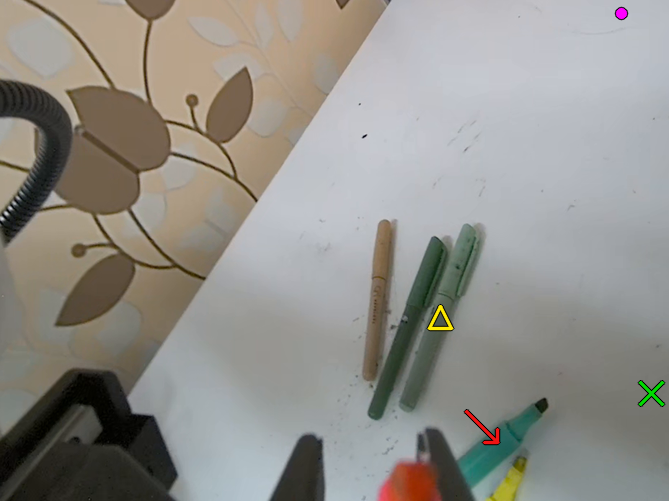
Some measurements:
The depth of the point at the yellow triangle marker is 36.0 cm.
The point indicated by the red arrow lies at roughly 28.6 cm from the camera.
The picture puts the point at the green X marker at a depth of 25.2 cm.
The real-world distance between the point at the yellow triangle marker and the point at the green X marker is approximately 14.0 cm.
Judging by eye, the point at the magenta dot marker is 38.6 cm from the camera.
